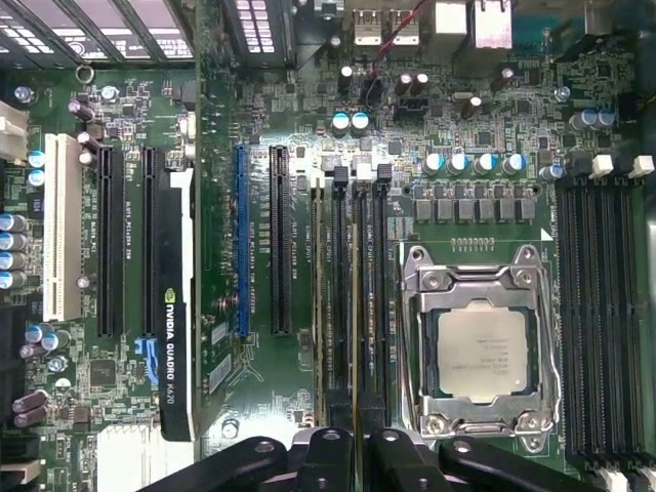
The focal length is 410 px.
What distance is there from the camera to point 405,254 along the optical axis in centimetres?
20.0

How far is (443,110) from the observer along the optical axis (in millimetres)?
205

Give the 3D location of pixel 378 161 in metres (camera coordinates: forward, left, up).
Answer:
(0.203, -0.026, 0.045)

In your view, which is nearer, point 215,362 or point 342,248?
point 215,362

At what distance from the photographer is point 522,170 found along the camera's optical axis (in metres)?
0.20

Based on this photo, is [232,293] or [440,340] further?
[440,340]

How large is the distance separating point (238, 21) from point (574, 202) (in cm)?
17.9

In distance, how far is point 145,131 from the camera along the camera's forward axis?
20.0 cm

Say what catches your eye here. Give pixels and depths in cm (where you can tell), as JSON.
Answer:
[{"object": "processor socket", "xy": [482, 354], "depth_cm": 19.3}, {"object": "ram", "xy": [354, 339]}]

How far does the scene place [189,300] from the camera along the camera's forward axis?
0.423 ft

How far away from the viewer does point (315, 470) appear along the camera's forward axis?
0.303 ft

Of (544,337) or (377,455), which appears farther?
(544,337)

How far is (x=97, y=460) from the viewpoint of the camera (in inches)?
7.11

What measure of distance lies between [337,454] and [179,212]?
8.6cm

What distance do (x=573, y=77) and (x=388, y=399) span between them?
190 millimetres

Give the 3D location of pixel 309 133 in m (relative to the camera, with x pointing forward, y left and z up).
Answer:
(0.202, 0.009, 0.059)

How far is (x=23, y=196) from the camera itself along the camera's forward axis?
0.642ft

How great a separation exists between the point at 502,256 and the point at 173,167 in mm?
169
